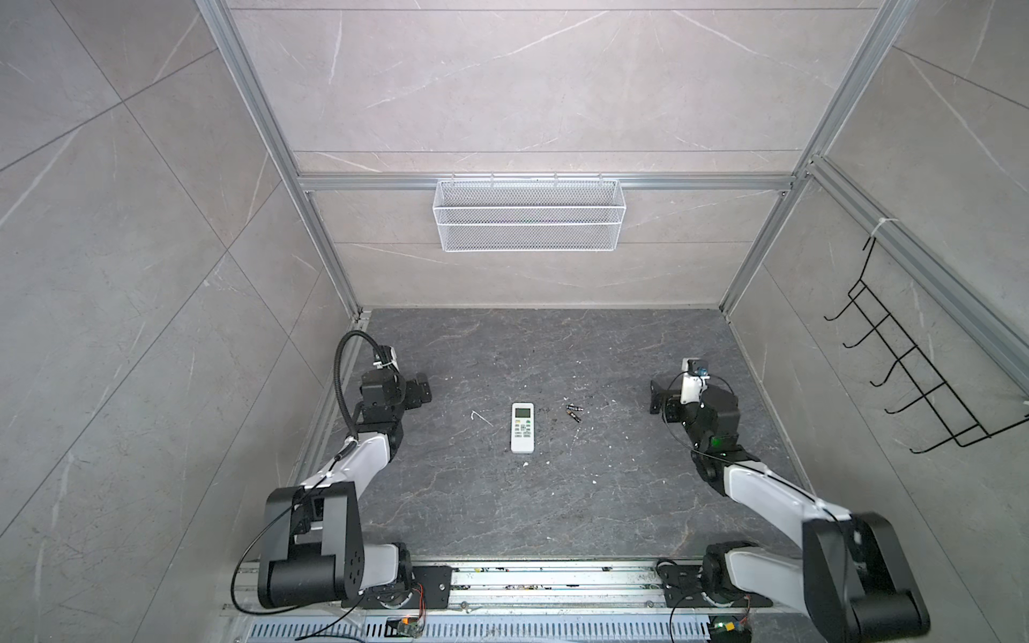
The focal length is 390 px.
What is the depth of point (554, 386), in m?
1.051
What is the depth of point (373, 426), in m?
0.677
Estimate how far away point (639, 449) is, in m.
0.937
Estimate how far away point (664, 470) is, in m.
0.903
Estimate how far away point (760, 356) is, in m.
1.117
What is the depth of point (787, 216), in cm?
99.2
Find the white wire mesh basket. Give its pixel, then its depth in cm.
(496, 222), 89.6 cm
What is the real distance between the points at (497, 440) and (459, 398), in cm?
15.9
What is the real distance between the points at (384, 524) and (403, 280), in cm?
67.4
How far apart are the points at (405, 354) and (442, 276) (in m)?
0.256
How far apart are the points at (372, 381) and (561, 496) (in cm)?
47.7
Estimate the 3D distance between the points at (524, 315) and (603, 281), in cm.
26.2
